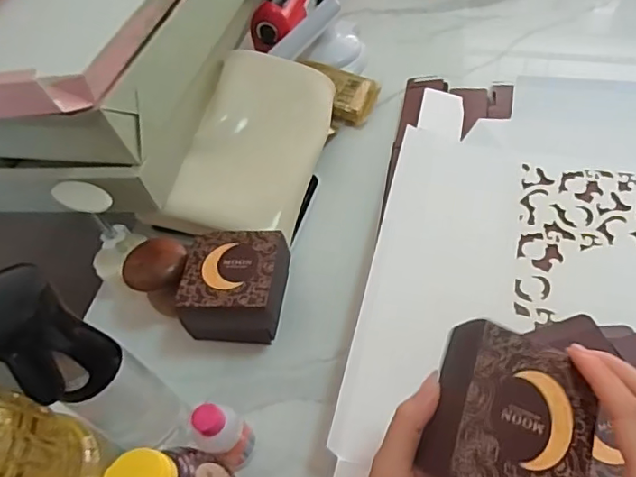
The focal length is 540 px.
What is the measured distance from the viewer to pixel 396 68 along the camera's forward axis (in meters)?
0.774

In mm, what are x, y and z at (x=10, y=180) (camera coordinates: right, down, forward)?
(-344, -68, 678)

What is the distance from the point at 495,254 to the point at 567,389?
270mm

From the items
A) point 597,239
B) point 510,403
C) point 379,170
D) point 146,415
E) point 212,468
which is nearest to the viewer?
point 510,403

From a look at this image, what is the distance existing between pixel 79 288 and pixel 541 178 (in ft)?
1.990

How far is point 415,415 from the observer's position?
0.305 metres

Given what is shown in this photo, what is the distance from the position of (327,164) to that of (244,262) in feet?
0.781

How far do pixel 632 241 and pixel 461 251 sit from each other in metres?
0.186

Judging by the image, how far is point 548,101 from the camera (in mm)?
679

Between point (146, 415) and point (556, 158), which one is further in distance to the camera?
point (556, 158)

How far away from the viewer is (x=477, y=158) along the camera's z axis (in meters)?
0.628

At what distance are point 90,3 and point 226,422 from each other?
0.697 metres

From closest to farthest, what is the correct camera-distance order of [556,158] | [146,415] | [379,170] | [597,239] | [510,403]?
[510,403] → [146,415] → [597,239] → [556,158] → [379,170]

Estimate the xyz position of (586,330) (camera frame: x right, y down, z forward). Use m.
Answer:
(0.242, 0.083, 0.452)

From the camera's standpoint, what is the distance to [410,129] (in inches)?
25.33

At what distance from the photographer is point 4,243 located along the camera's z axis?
0.701 meters

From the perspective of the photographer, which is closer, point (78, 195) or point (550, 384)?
point (550, 384)

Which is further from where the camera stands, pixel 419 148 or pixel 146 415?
pixel 419 148

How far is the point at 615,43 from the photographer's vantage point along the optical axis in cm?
73.3

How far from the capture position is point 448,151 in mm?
631

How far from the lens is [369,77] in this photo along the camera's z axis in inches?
30.61

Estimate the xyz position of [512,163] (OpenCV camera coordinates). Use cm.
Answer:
(23.9, -9.2, 62.3)

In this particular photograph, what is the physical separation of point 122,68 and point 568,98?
54.0cm
